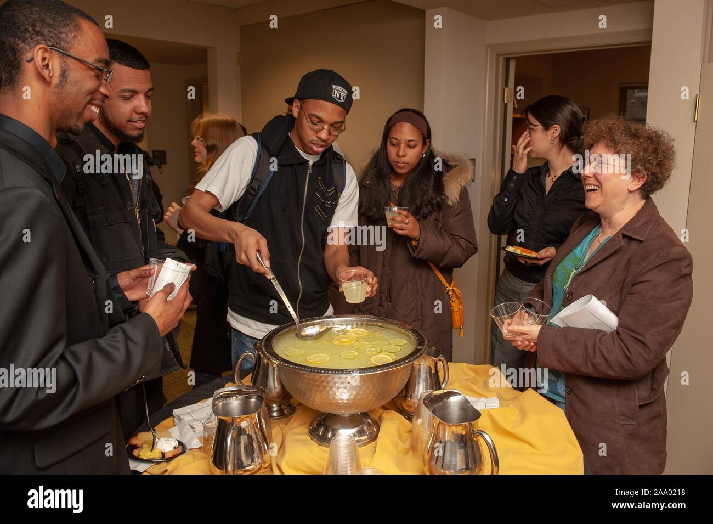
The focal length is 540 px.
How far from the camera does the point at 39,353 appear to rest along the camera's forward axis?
1009 millimetres

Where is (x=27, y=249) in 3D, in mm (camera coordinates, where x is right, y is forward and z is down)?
(-606, 994, -23)

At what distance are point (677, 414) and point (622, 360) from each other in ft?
5.46

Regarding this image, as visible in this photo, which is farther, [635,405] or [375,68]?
[375,68]

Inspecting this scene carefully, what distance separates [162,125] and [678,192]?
637cm

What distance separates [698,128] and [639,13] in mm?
978

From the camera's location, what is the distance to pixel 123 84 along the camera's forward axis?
2.00m

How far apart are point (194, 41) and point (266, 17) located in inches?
29.0

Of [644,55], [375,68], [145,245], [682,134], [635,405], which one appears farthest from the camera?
[644,55]

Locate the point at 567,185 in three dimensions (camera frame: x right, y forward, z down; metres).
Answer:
(1.16, 2.96, -0.42)

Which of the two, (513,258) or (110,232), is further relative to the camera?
(513,258)

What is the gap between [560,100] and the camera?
3.07 m

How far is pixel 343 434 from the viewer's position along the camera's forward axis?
4.84ft

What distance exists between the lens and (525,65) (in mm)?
6789

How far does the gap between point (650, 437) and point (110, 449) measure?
66.7 inches

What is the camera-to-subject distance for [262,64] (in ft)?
17.3

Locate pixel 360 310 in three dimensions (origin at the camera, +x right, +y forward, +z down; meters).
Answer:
(0.02, 3.03, 0.27)

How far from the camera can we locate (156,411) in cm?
189

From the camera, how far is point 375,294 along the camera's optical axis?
2.97 meters

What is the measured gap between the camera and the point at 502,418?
1.55 meters

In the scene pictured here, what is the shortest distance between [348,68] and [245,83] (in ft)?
4.82

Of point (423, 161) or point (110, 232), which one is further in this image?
point (423, 161)

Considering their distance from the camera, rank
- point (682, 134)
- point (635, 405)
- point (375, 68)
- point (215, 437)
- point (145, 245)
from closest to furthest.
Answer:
1. point (215, 437)
2. point (635, 405)
3. point (145, 245)
4. point (682, 134)
5. point (375, 68)
